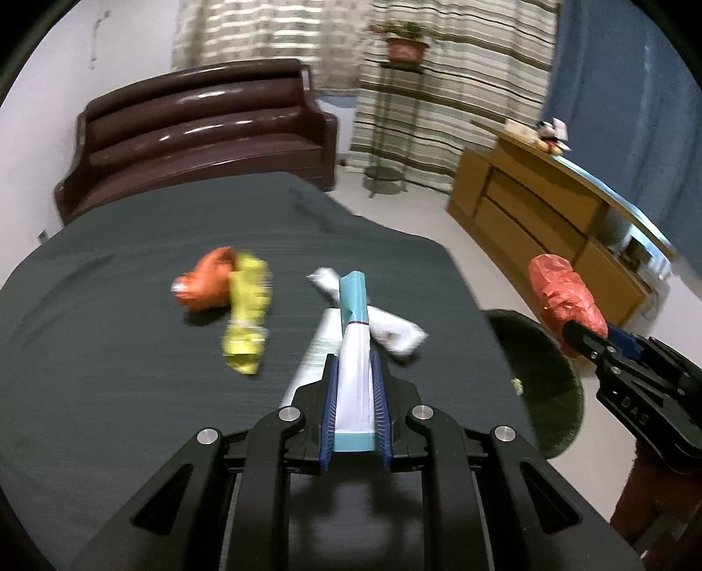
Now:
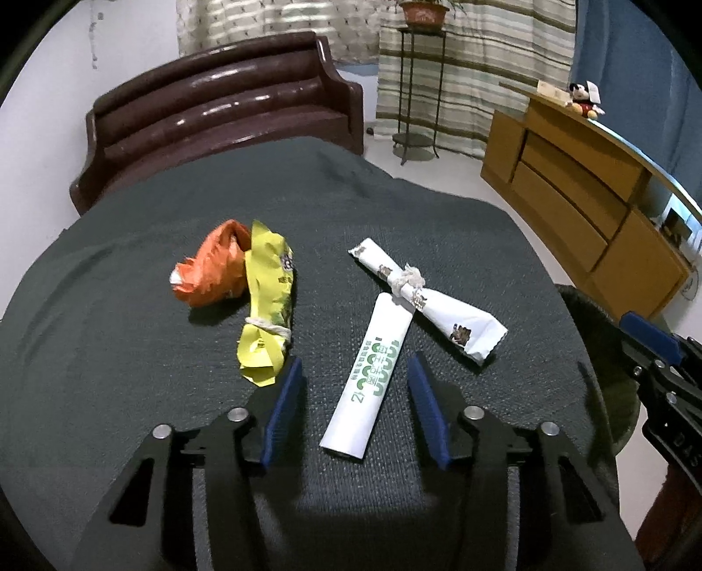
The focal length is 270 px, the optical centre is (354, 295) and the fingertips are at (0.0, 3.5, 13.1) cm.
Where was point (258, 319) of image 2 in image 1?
[240, 322]
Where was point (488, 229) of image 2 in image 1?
[427, 266]
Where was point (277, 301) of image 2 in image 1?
[258, 310]
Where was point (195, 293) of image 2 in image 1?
[193, 300]
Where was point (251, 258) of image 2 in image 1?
[240, 277]
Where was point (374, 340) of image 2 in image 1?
[321, 339]
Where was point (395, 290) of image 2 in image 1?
[341, 306]
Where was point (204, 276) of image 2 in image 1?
[202, 287]
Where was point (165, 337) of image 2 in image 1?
[163, 333]
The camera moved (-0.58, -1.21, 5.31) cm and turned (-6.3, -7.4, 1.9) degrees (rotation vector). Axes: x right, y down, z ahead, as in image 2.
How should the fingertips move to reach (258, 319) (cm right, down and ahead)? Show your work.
In image 1: (240, 322)
Lens distortion: small
Without the rotation = (240, 322) rotated by (6.3, 7.4, -1.9) degrees = (280, 295)
Parallax in y = 295 − 319 = -24 px
Pixels from centre = 295 − 295 = 0 px
Depth = (focal length × move down − pixels from centre × move ahead) / parallax = (270 × (-1.21) − 0 × 5.31) / (-24) = (-326.7 − 0) / (-24) = -326.7 / (-24) = 13.6 cm
Right of the camera ≈ -5.1 cm
Down from the camera ≈ 1.3 cm
Offset = (right, down, depth) − fingertips = (-5.1, 1.3, 13.6) − (0.0, 3.5, 13.1) = (-5.1, -2.2, 0.5) cm
If I closed now, would that point be between the fingertips? no
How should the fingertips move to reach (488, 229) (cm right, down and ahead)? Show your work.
In image 1: (427, 266)
Lens distortion: too large to triangulate
Depth ≈ 20.6 cm
Right of the camera ≈ 11.5 cm
Down from the camera ≈ -5.6 cm
Offset = (right, down, depth) − fingertips = (11.5, -5.6, 20.6) − (0.0, 3.5, 13.1) = (11.5, -9.1, 7.5) cm
If I closed now, would that point be between the fingertips? no
